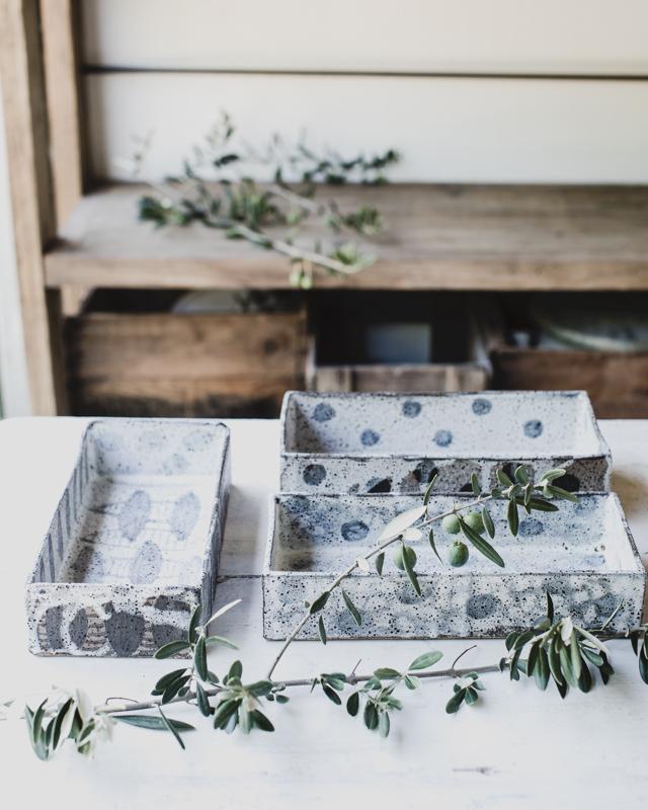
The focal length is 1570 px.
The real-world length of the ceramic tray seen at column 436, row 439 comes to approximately 0.31 m.
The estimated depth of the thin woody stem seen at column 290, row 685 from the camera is 1.26 m.
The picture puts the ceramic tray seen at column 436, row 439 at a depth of 1.57 m.
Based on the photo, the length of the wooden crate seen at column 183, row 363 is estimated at 0.35 m.
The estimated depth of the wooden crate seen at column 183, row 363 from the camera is 2.31 m.
